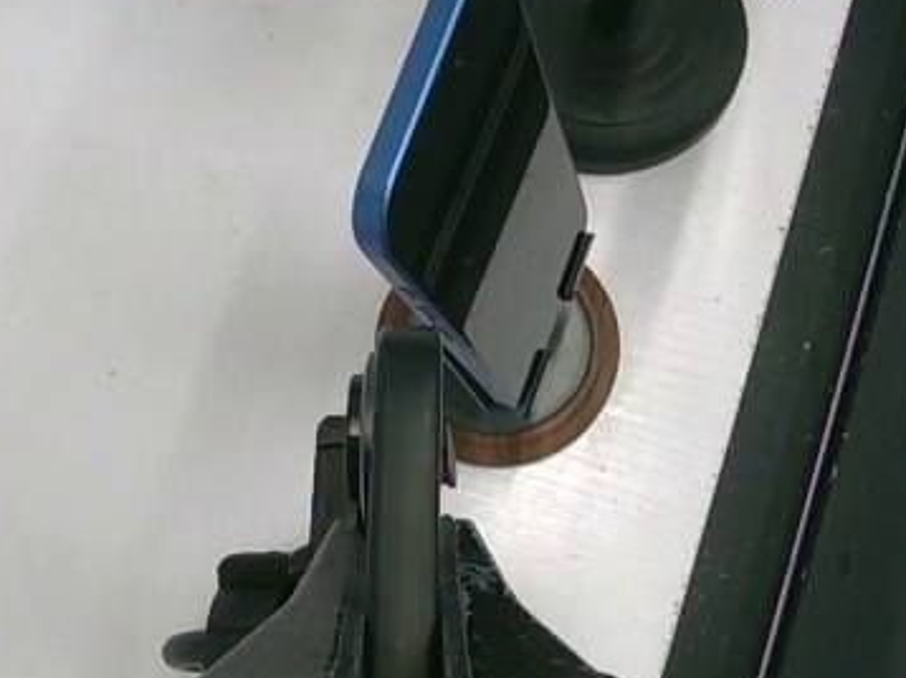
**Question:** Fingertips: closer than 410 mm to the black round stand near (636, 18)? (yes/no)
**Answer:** yes

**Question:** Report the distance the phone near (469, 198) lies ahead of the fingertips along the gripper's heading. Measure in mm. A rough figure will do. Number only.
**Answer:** 101

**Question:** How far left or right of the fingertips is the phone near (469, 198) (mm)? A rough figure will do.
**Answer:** right: 12

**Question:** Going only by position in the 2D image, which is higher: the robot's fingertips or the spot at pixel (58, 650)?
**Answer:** the robot's fingertips

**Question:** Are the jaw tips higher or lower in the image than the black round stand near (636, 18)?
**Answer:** lower

